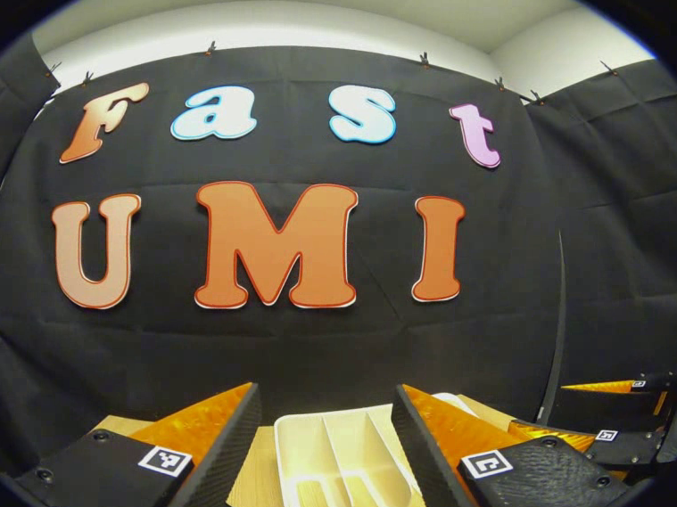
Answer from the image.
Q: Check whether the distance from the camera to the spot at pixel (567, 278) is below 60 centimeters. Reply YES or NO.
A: NO
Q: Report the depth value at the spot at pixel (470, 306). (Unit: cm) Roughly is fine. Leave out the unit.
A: 74
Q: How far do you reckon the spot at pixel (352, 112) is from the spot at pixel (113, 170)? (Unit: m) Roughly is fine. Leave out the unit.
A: 0.67
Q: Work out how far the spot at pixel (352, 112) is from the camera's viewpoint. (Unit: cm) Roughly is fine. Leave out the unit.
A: 72
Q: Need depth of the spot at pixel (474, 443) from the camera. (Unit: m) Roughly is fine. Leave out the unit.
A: 0.07
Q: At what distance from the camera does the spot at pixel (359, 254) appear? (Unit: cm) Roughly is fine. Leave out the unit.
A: 67
